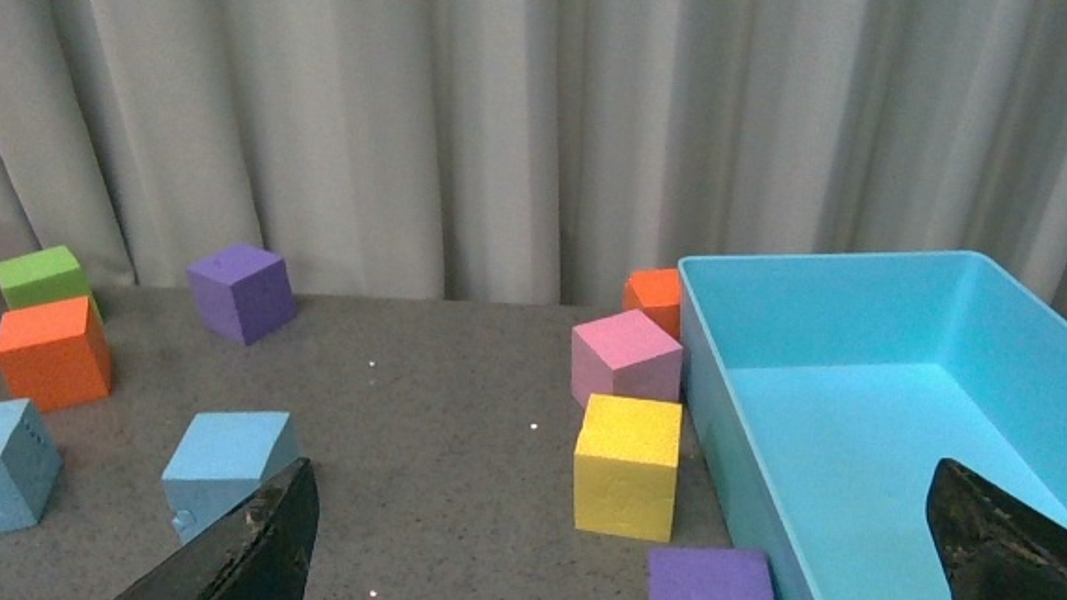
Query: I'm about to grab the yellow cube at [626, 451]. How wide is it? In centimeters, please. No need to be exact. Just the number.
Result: 6
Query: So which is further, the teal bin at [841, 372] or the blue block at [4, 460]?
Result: teal bin
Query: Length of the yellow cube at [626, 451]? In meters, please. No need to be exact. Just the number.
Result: 0.08
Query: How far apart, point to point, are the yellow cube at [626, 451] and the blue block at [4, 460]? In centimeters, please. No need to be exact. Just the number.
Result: 37
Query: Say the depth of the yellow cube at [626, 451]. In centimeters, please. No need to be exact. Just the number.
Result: 43
